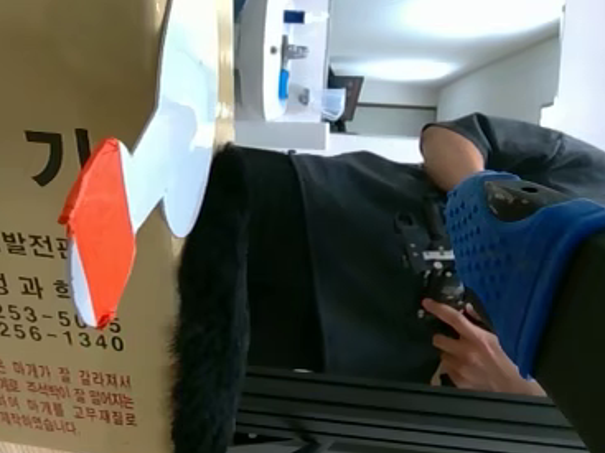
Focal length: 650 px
In terms of distance from the camera, does the spot at [518, 414] exceed the spot at [75, 114]? Return a boolean.

True

In terms of distance from the camera, does the spot at [60, 290] exceed the spot at [53, 35]? Return a boolean.

True

In terms of distance from the camera, does the spot at [323, 33] exceed the spot at [325, 382]? Return a boolean.

True

